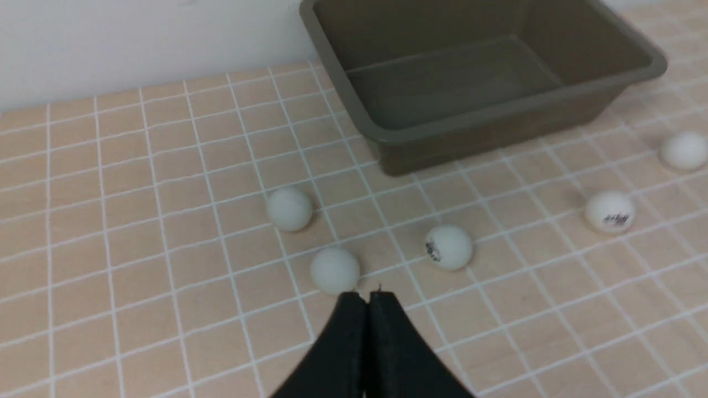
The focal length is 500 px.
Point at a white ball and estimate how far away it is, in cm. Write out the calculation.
Location: (448, 242)
Edges: (425, 247), (472, 247)
Span in pixels = 472 − 425 = 47 px
Real span ≈ 3.8 cm
Distance from the camera = focal length × real span ÷ span in pixels = 500 × 3.8 ÷ 47 = 40.4 cm
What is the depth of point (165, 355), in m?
0.381
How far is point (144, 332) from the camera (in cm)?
39.1
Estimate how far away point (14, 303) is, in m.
0.404
